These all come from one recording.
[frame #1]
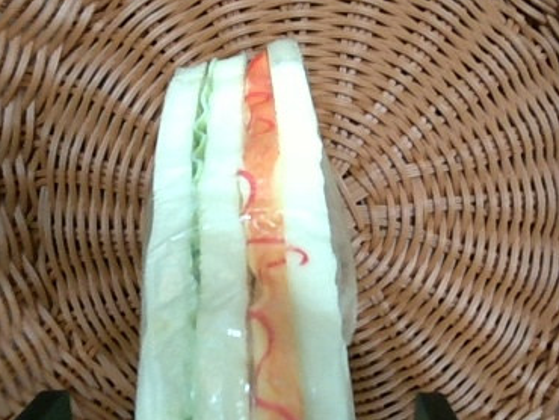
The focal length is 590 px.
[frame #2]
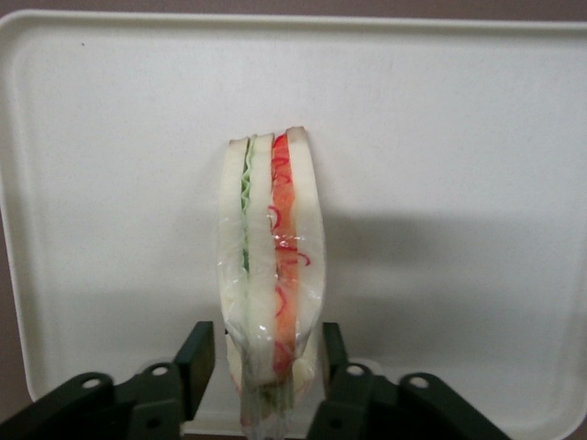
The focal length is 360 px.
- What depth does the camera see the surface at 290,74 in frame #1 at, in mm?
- Approximately 175 mm.
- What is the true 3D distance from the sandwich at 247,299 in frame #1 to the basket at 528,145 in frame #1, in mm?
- Approximately 138 mm.
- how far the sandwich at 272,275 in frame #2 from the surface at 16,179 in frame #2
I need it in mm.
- Approximately 186 mm.
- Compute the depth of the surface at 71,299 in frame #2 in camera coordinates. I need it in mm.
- Approximately 238 mm.
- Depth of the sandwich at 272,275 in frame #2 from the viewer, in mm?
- Approximately 151 mm.
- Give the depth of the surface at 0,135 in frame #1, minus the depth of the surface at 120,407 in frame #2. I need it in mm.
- 112 mm.
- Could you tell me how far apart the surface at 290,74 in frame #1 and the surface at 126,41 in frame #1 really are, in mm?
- Approximately 79 mm.
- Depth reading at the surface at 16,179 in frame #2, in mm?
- Approximately 221 mm.
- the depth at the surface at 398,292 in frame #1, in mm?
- Approximately 229 mm.
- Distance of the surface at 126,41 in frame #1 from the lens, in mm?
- Approximately 220 mm.
